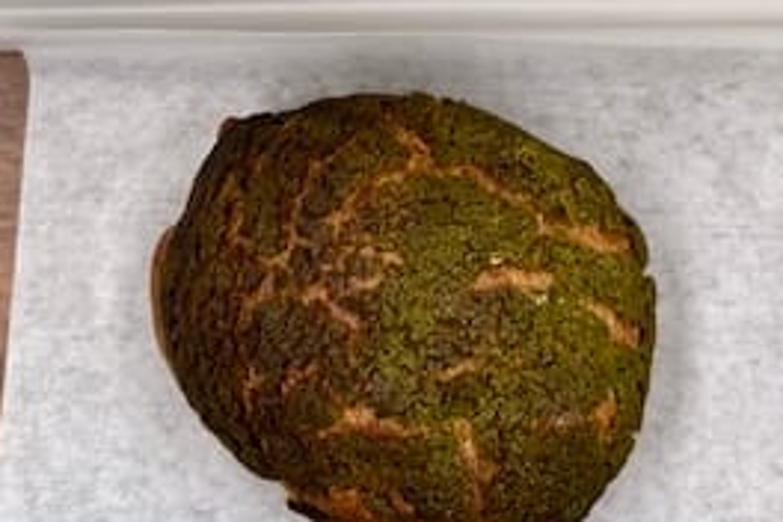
Q: Has the matcha bread located at (410, 321) got more than 96 cm of space between it and the camera?
[A] No
[B] Yes
A: [A] No
Q: What is the depth value of pixel (114, 137)?
[A] 58 cm
[B] 41 cm
A: [A] 58 cm
Q: How far is the matcha bread located at (410, 321) from pixel (582, 131)?
[A] 3 cm
[B] 7 cm
A: [B] 7 cm
Q: Work out how far pixel (363, 235) is from the camera's viewpoint.
[A] 53 cm
[B] 33 cm
[C] 87 cm
A: [A] 53 cm
Q: How far from the camera would you say pixel (621, 280) is?
[A] 110 cm
[B] 54 cm
[C] 77 cm
A: [B] 54 cm
Q: Would you say pixel (582, 131) lies more than 30 cm from where the camera is?
[A] No
[B] Yes
A: [B] Yes
Q: How far off is pixel (363, 235) from pixel (621, 280)?
[A] 2 cm
[B] 5 cm
[C] 9 cm
[D] 3 cm
A: [B] 5 cm
